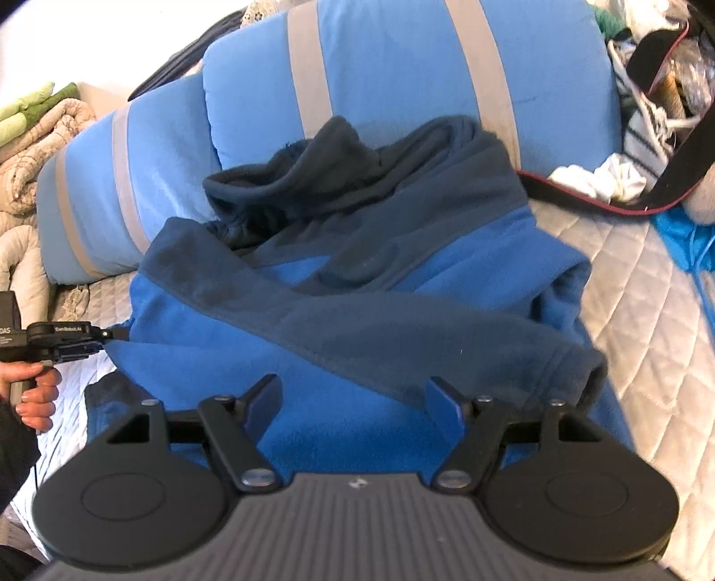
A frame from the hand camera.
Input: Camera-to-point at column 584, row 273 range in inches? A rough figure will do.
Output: 8 inches.
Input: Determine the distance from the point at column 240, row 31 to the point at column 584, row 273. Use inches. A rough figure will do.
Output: Roughly 22 inches.
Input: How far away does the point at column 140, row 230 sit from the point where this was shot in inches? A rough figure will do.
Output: It's 20 inches away.
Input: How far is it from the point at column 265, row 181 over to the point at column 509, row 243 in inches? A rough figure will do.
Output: I get 11 inches.
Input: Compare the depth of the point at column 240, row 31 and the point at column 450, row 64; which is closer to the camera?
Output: The point at column 450, row 64 is nearer.
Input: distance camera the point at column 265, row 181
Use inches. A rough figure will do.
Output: Approximately 15 inches.
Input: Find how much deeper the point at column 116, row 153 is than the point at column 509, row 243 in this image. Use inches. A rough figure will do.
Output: Around 8 inches deeper.
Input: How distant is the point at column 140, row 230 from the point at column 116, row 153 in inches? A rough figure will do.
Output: I'd say 6 inches.
